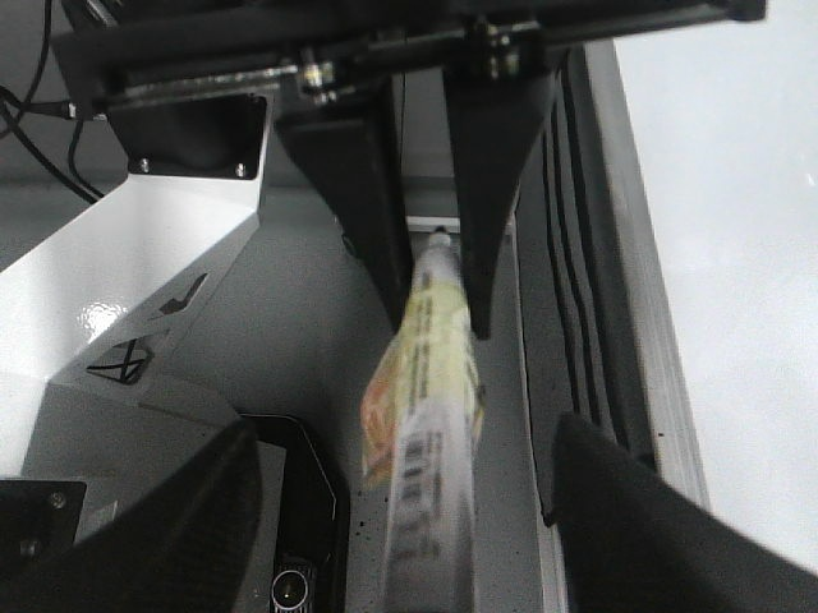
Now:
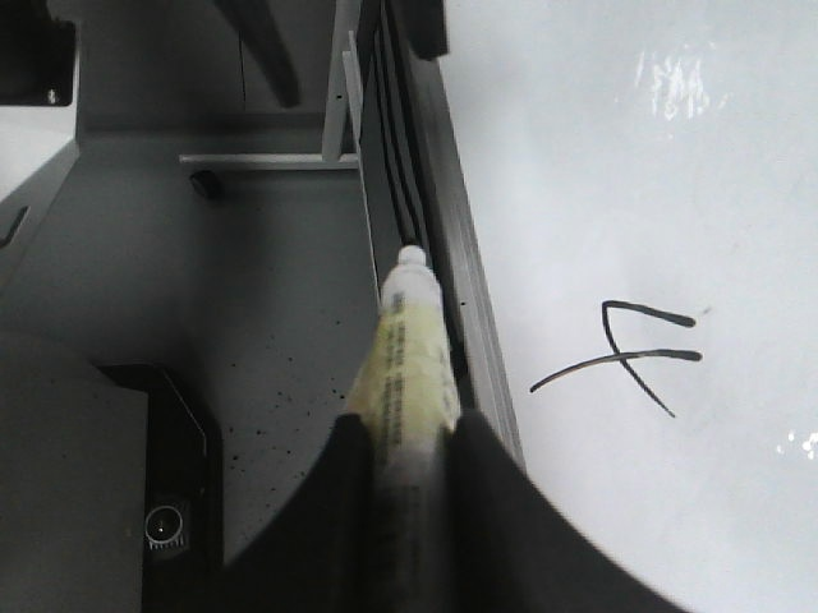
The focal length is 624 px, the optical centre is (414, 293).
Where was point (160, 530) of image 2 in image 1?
[286, 596]
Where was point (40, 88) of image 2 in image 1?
[230, 163]
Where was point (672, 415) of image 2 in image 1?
out of view
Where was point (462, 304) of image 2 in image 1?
[659, 435]
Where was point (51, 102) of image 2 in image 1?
[239, 176]
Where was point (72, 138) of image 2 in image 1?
[254, 211]
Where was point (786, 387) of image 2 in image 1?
out of view
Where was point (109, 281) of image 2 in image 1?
[262, 331]
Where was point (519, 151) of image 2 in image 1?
[741, 255]
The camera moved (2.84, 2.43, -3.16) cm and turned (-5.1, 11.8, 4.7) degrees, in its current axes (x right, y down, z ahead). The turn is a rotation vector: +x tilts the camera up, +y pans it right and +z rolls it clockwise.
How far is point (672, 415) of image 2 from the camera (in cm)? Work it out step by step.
Match in image 1: out of view, so can't triangulate
Depth ≈ 27.0 cm
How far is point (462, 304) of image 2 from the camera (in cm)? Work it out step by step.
Match in image 1: (659, 435)
Lens distortion: small
Without the rotation = (659, 435) rotated by (5.1, -11.8, -4.7) degrees = (525, 357)
Parallax in x = 525 - 462 = 63 px
Pixels from centre = 525 - 414 = 111 px
Depth = (focal length * move right - pixels from centre * move ahead) / parallax = (624 * 2.84 - 111 * (-3.16)) / 63 = (1772.16 - (-350.76)) / 63 = 2122.92 / 63 = 33.7 cm
